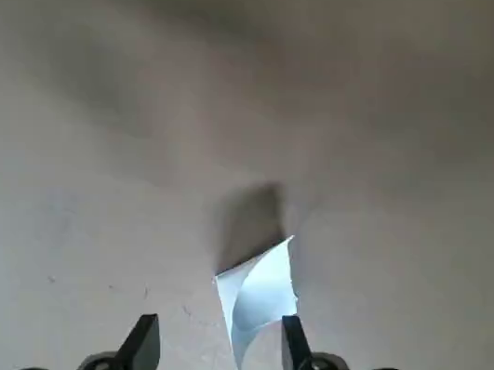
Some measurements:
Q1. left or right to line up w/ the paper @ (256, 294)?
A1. Right.

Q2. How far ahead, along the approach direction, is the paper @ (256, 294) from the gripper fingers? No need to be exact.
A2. 6 cm.

